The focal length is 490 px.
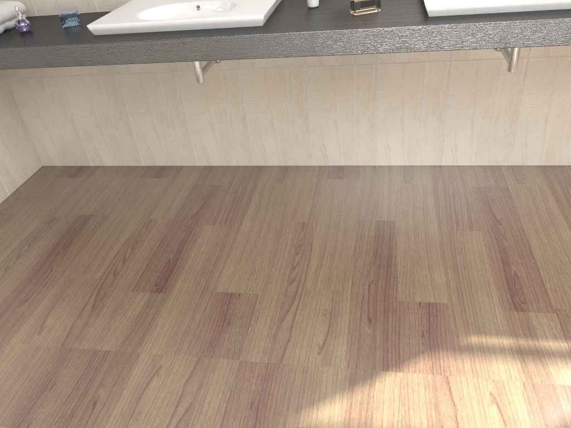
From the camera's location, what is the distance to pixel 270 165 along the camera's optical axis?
2.50 meters

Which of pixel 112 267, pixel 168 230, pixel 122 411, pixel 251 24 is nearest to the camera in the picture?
pixel 122 411

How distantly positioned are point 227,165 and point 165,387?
132 cm

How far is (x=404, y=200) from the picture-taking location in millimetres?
2133

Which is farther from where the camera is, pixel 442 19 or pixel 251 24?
pixel 251 24

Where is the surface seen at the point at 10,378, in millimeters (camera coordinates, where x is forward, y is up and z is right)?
(1542, -512, -858)

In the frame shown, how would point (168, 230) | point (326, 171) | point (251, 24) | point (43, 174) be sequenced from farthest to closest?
1. point (43, 174)
2. point (326, 171)
3. point (168, 230)
4. point (251, 24)

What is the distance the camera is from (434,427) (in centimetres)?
128

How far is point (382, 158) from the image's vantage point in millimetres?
2374

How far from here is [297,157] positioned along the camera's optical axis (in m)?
2.45

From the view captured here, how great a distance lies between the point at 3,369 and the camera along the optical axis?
1572mm

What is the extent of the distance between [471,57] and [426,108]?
0.27m

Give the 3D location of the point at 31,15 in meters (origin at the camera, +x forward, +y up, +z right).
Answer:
(2.25, 0.90, -1.15)

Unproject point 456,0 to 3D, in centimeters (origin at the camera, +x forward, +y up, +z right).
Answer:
(160, 69, 55)

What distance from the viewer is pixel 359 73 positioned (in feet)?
7.07

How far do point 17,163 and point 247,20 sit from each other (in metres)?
1.56

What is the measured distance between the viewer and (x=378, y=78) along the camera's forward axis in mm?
2152

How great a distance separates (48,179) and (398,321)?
198cm

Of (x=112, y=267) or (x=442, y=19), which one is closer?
(x=442, y=19)

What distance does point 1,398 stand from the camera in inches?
58.3

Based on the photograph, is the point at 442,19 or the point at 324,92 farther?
the point at 324,92

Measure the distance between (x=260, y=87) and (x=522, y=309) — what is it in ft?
4.65

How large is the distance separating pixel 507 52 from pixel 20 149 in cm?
234
